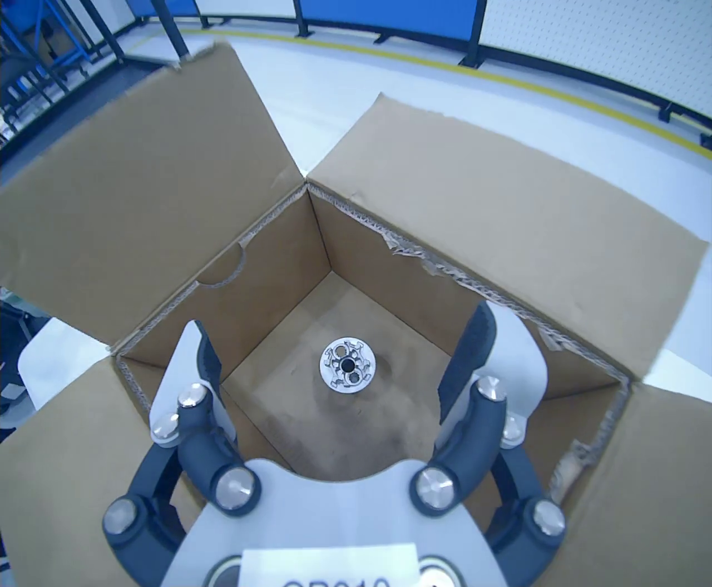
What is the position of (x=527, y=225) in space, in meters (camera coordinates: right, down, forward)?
(0.130, -0.049, 0.193)

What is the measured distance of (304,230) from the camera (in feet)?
0.97

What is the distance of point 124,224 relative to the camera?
181 mm

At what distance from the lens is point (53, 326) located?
414 millimetres

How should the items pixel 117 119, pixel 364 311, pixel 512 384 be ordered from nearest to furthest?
pixel 512 384 → pixel 117 119 → pixel 364 311

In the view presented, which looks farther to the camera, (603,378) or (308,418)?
(308,418)

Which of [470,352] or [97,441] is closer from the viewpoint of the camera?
[470,352]

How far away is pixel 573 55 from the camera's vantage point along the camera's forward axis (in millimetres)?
1388

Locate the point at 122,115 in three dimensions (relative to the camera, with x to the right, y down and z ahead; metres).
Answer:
(-0.144, -0.111, 0.157)

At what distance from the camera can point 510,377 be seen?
0.07m

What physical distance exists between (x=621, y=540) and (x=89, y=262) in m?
0.35

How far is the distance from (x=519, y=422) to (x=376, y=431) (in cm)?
24.9

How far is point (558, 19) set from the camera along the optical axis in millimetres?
1301

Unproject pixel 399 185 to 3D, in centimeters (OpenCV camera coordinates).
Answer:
(4.1, -9.1, 23.1)

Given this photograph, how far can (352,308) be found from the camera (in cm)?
36.5

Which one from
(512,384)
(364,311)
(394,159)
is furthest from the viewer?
(364,311)

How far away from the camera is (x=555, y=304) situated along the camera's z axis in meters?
0.17

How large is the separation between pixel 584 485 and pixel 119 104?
1.159 ft

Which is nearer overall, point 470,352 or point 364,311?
point 470,352

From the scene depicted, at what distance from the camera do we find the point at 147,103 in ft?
0.53

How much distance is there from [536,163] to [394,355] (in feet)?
0.79

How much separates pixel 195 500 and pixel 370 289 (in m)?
0.26

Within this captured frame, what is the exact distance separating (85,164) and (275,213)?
0.444 ft
